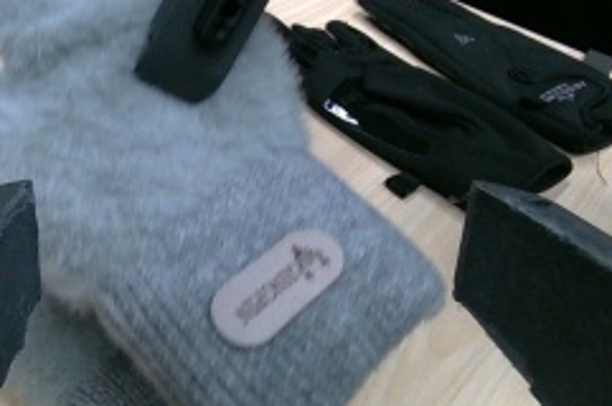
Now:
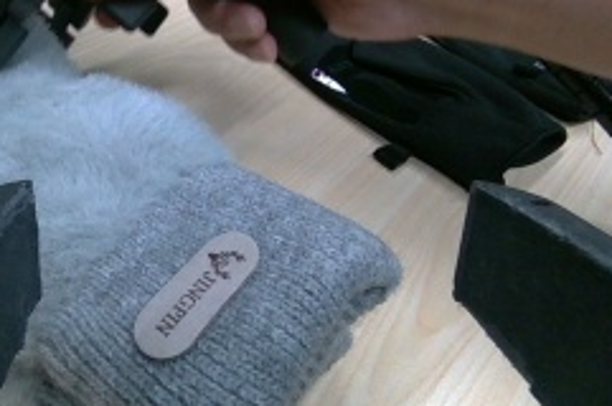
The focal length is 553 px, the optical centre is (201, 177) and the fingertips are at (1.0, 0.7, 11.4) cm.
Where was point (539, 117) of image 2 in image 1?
[545, 148]
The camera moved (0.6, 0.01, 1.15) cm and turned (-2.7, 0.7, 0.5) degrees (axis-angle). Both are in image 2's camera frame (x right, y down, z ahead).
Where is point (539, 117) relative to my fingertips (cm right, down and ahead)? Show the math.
Match in image 1: (545, 148)
Lens distortion: small
Without the rotation = (545, 148) rotated by (2.7, -0.7, -0.5) degrees = (537, 119)
Disparity in x = 537 − 539 = -2 px, too small to triangulate
Depth by eye ≈ 28.9 cm
Right of the camera ≈ 17.9 cm
Down from the camera ≈ -3.2 cm
Offset = (right, down, depth) − fingertips = (17.9, -3.2, 28.9) − (1.0, 0.7, 11.4) = (16.9, -3.9, 17.5) cm
Is that point where the fingertips would close? no
